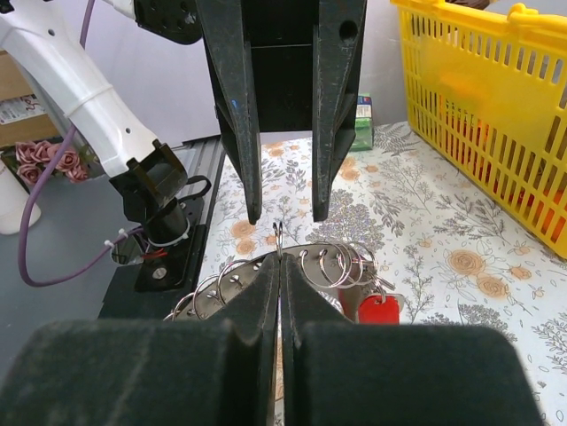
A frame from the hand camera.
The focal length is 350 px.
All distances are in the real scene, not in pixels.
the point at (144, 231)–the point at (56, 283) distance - 14 cm
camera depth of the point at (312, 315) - 8 cm
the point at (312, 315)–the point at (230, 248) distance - 43 cm
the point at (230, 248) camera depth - 50 cm
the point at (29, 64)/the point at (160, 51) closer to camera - The point at (29, 64)
